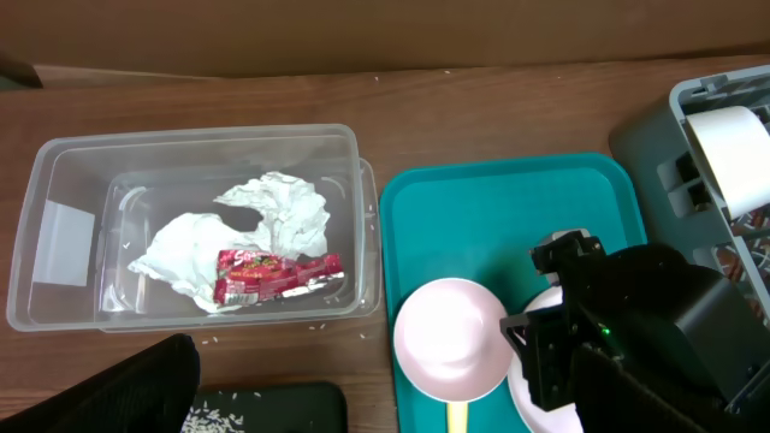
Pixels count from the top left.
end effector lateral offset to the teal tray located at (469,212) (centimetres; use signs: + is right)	+9.8
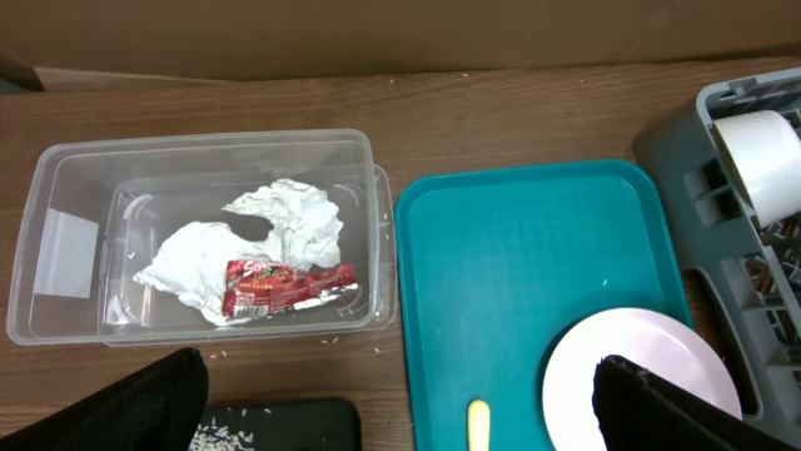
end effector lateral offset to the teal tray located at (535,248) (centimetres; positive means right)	+15.0
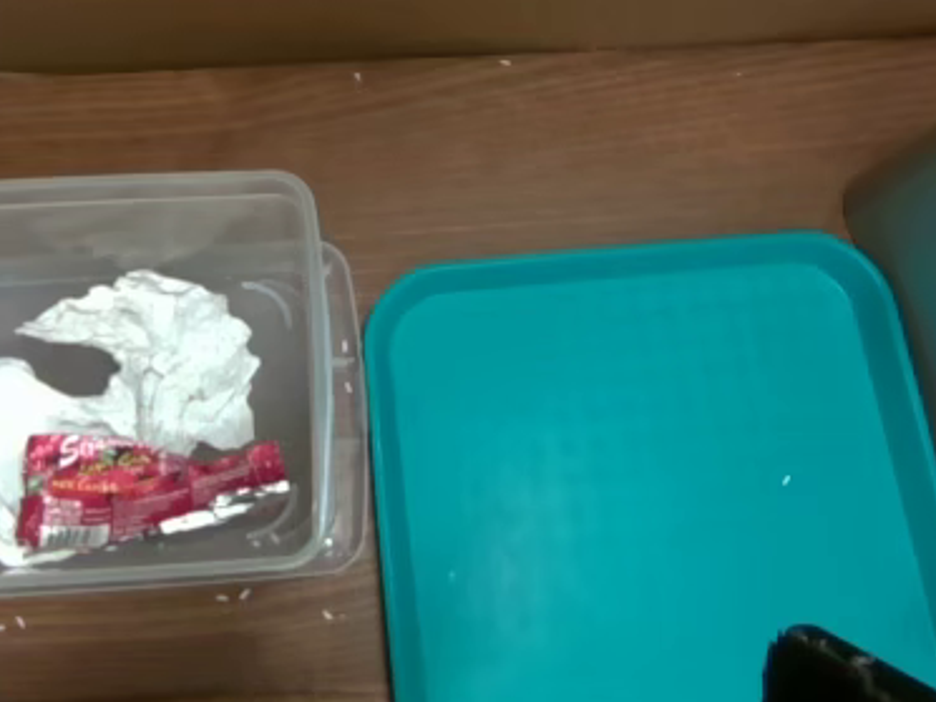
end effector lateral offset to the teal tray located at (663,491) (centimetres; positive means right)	+15.6
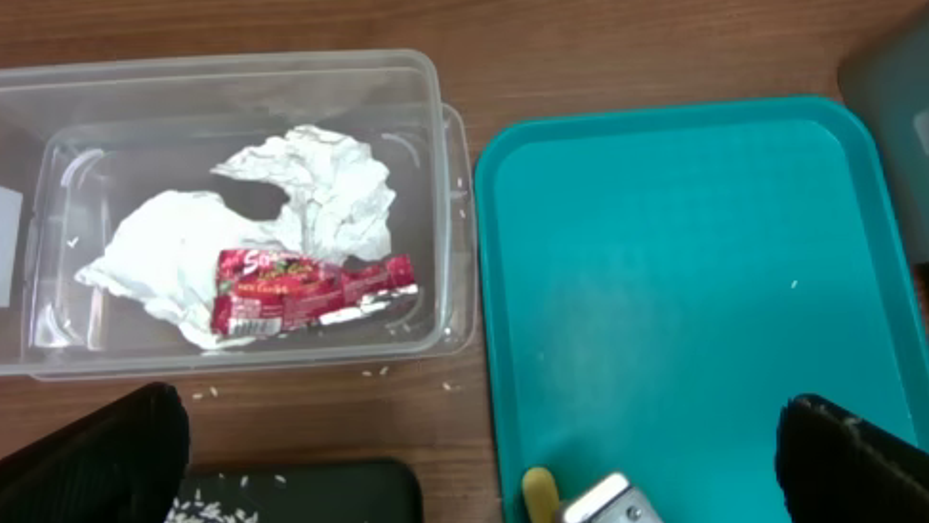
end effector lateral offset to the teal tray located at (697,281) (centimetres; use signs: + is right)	+15.4
